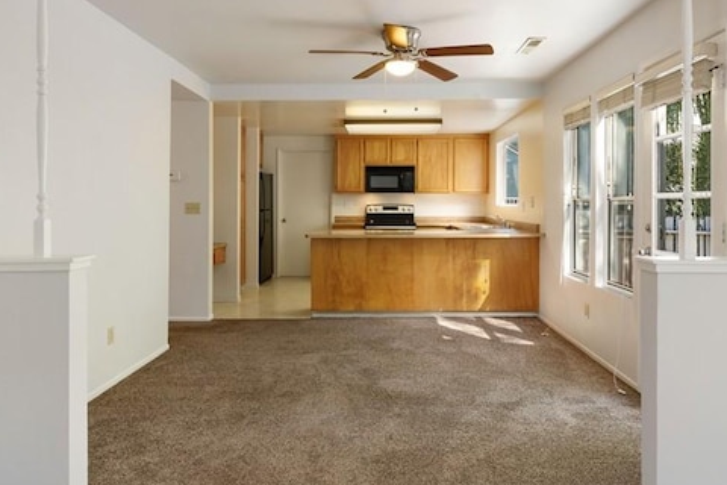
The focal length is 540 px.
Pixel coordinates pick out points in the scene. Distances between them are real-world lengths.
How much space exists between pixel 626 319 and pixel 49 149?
11.6 feet

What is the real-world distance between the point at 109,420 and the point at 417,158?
566 centimetres

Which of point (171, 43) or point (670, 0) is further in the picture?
point (171, 43)

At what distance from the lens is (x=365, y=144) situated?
775 cm

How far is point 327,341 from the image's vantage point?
15.2 ft

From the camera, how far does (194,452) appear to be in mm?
2557

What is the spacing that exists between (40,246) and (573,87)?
13.0 feet

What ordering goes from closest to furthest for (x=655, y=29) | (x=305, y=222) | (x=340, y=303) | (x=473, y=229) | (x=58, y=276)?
(x=58, y=276), (x=655, y=29), (x=340, y=303), (x=473, y=229), (x=305, y=222)

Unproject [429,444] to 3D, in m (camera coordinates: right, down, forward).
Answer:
(0.31, 0.95, 2.61)

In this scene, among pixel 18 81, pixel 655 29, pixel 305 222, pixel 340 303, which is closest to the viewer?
pixel 18 81

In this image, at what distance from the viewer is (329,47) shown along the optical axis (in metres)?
3.97

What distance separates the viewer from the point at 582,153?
4.48 metres

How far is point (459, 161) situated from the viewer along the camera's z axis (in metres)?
7.74

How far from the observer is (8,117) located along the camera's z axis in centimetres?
250

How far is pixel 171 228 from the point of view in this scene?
5.39m

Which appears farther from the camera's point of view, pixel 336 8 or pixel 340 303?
pixel 340 303

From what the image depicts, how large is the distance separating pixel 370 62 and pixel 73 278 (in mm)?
3070

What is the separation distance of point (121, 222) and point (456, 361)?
99.3 inches

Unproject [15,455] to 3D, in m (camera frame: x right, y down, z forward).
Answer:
(-1.27, 0.77, 2.04)

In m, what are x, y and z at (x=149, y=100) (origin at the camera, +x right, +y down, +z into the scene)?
(-1.58, -1.05, 3.96)

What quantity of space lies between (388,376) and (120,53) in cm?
277

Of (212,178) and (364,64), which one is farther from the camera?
(212,178)

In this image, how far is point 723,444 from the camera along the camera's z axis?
6.42ft
